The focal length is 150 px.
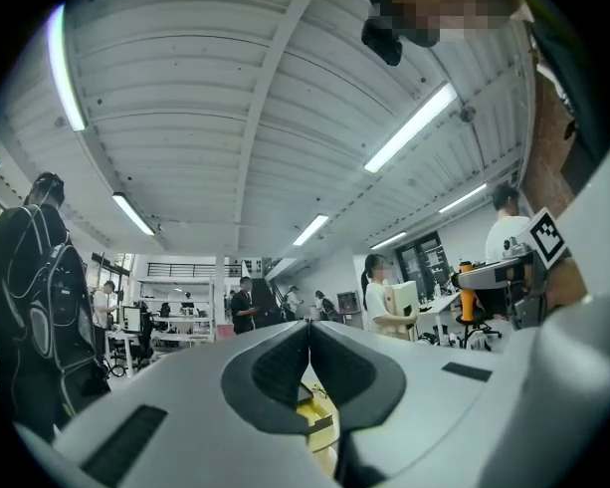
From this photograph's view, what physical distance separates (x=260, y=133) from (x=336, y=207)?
1957mm

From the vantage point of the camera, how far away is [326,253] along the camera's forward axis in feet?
17.760

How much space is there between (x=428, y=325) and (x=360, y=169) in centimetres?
384.6

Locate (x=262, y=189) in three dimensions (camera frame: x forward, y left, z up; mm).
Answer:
(2233, 664, 842)

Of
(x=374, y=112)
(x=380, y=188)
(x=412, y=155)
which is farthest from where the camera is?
(x=380, y=188)

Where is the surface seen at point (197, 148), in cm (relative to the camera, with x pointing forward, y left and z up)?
(140.4, 127.0, 112.3)

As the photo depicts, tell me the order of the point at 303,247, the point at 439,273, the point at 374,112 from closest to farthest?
1. the point at 374,112
2. the point at 439,273
3. the point at 303,247

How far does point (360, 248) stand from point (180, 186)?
192.25 inches

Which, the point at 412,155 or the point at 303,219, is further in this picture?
the point at 303,219

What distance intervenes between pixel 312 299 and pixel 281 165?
5106 millimetres

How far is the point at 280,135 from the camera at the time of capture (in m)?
1.489

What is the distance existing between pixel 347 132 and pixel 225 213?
2.388 m

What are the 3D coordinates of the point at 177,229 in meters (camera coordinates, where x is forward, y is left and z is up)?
(2.829, 2.860, 0.330)

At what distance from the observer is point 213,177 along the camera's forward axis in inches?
72.73

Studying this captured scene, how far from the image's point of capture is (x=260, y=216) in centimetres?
287.4

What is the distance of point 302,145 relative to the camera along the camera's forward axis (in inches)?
64.73

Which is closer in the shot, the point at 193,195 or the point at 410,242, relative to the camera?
the point at 193,195

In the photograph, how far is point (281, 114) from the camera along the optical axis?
1255 millimetres

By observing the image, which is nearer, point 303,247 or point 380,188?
point 380,188

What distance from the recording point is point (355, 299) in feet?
14.114

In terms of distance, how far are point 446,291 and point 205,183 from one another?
4851 mm

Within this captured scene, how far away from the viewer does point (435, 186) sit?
8.227 feet

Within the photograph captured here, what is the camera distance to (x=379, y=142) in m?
1.647
